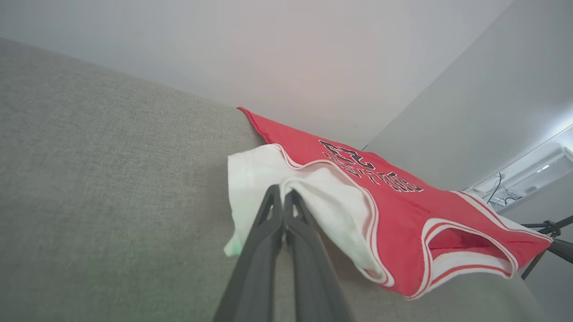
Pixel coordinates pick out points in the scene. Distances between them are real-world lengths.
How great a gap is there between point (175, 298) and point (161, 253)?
3.1 centimetres

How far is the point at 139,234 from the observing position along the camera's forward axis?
151 millimetres

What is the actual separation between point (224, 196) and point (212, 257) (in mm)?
56

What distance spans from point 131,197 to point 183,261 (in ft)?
0.210

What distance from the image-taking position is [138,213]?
160 millimetres

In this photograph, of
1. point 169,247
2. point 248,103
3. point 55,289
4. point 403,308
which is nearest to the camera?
point 55,289

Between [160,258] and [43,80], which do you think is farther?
[43,80]

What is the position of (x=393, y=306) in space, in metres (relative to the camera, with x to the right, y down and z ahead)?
(0.108, 0.150, 0.211)

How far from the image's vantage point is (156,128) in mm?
225

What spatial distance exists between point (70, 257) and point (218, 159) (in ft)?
0.441

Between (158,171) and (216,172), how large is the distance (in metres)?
0.051

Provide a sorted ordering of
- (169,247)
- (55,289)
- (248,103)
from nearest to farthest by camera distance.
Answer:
(55,289)
(169,247)
(248,103)

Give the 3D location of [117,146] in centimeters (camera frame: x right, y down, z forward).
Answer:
(-14.6, -0.6, 19.0)

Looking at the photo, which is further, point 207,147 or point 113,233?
point 207,147

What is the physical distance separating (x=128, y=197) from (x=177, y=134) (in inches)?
3.38

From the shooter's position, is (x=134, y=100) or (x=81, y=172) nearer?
(x=81, y=172)

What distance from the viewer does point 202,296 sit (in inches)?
5.67

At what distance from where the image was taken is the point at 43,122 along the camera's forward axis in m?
0.173

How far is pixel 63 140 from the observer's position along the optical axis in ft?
0.561

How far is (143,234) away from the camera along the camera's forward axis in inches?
5.99

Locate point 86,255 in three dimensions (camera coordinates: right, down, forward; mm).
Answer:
(-121, 63, 130)

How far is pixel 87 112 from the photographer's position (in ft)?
0.658

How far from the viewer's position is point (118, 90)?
240 millimetres
